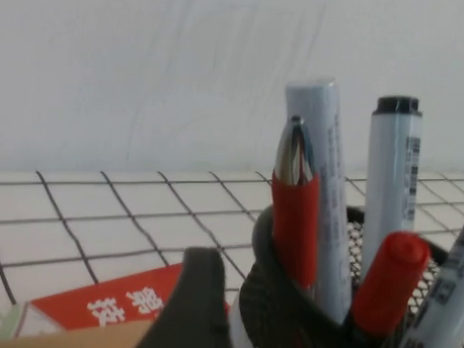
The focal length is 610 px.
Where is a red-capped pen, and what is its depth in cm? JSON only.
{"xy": [384, 283], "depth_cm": 14.7}
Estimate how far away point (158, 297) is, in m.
0.30
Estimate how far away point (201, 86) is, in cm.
44.8
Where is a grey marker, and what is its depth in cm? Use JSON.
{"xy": [331, 187], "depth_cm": 18.5}
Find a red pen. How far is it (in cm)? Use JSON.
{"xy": [297, 219], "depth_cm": 16.0}
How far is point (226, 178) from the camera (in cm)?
49.0
